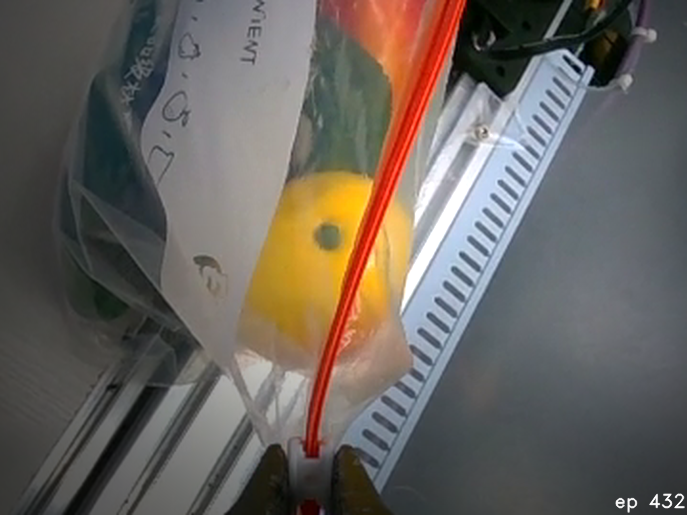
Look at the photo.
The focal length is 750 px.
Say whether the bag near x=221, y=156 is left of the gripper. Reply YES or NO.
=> YES
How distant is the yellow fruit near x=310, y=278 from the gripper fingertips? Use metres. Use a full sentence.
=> The separation between the fingertips and the yellow fruit near x=310, y=278 measures 0.039 meters.
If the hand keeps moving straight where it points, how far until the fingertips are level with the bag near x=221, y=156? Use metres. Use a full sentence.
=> The forward offset of the bag near x=221, y=156 from the gripper's fingertips along the gripper's axis is 0.066 meters.
